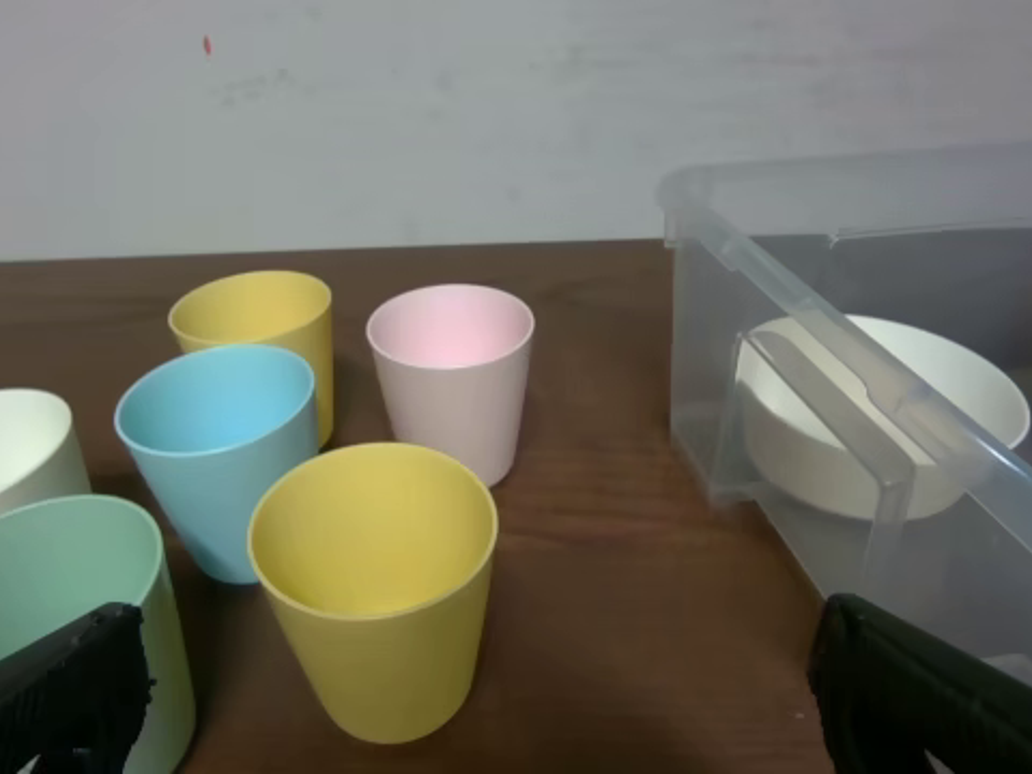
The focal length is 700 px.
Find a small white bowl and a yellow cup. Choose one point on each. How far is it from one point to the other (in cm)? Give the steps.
Small white bowl: at (807, 463), depth ≈ 26.3 cm
Yellow cup: at (377, 519), depth ≈ 25.3 cm
Gap across the image ≈ 16.2 cm
Depth gap = 26.3 - 25.3 = 1.0 cm
Distance = sqrt(gap across the image^2 + depth gap^2) = sqrt(16.2^2 + 1.0^2) = 16.2 cm
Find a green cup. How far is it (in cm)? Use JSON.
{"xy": [65, 557], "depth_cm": 23.3}
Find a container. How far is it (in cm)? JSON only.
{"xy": [929, 239], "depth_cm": 34.7}
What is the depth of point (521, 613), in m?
0.28
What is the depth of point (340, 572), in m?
0.26
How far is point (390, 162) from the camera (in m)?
0.55
